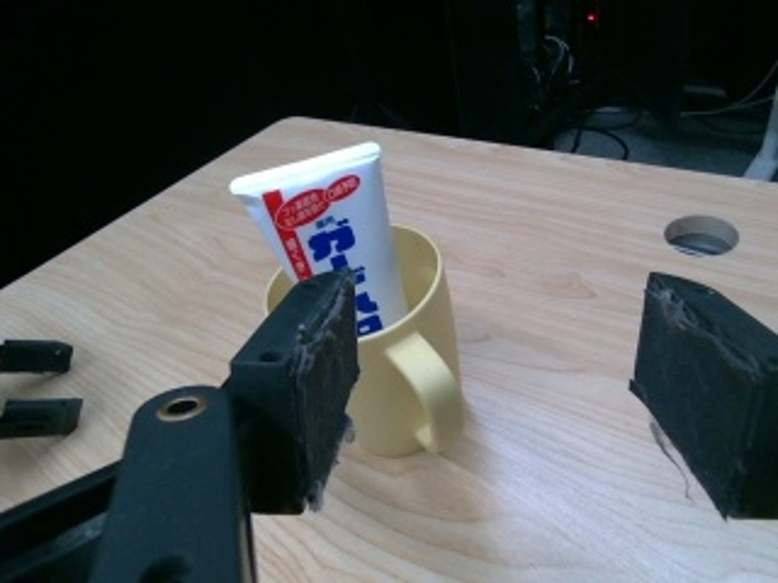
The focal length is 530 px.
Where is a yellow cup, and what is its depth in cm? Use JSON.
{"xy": [404, 406], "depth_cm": 25.2}
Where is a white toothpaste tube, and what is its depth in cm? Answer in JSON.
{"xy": [312, 200], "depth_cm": 21.3}
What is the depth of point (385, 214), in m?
0.226
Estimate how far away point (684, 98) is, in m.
1.976
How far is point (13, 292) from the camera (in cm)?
49.5
